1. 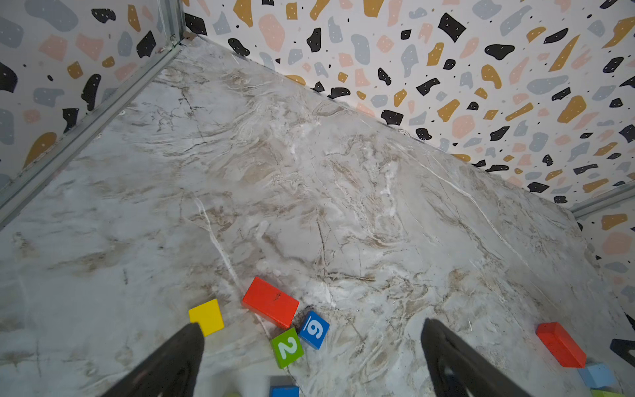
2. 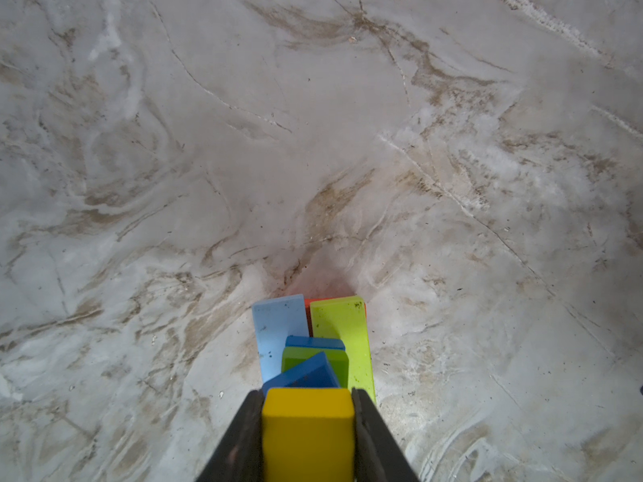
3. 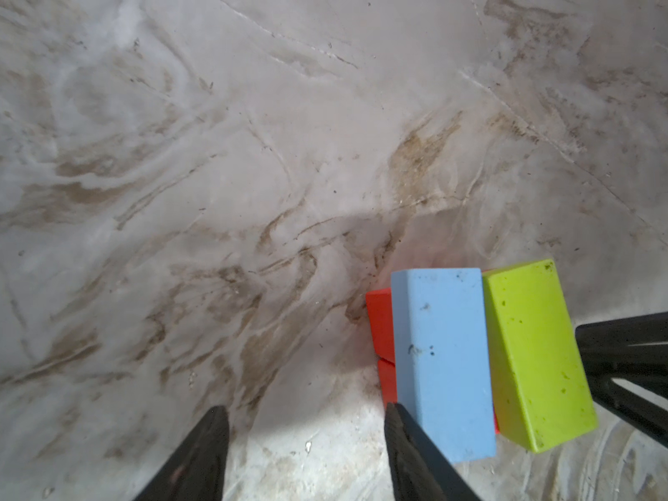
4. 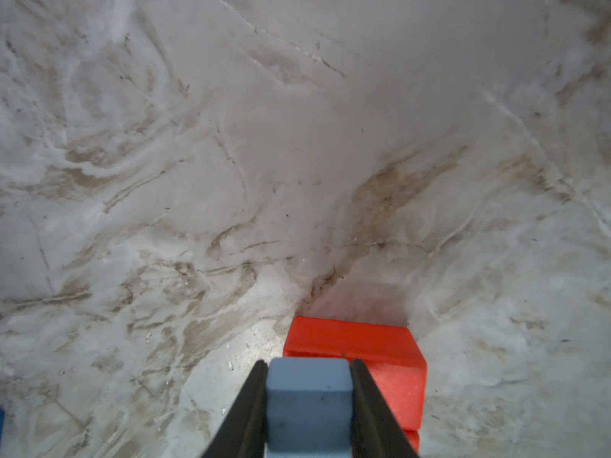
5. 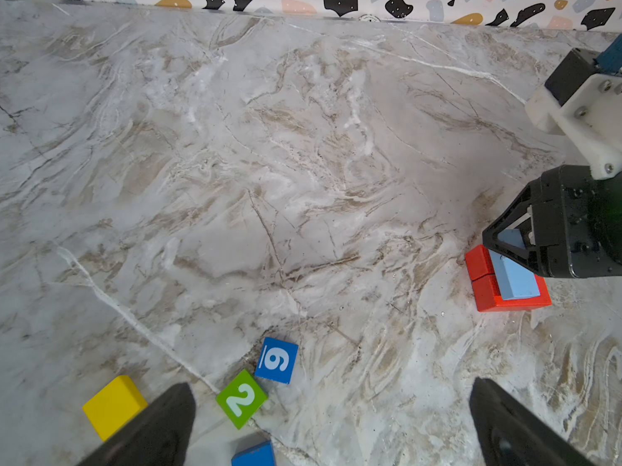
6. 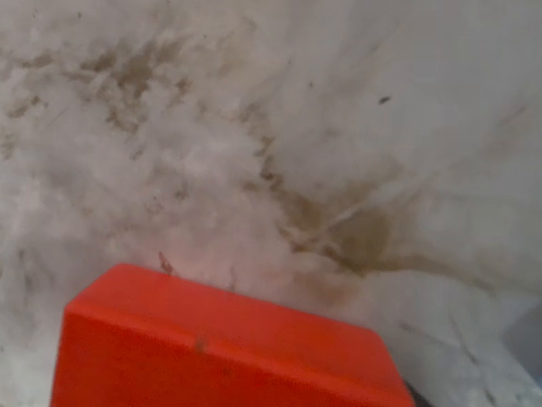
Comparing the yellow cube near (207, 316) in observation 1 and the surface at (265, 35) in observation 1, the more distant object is the surface at (265, 35) in observation 1.
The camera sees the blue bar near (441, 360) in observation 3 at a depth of 9.9cm.
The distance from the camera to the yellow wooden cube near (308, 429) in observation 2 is 7.7cm.
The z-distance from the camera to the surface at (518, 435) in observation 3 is 10.7cm.
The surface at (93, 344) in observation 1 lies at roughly 21.6cm from the camera.
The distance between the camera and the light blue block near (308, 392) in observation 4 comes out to 8.2cm.
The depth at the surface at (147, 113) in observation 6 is 10.3cm.
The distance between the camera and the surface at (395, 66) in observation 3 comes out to 16.6cm.
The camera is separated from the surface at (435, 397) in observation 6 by 11.1cm.
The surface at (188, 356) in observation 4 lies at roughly 14.8cm from the camera.
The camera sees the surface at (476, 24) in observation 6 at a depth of 10.1cm.
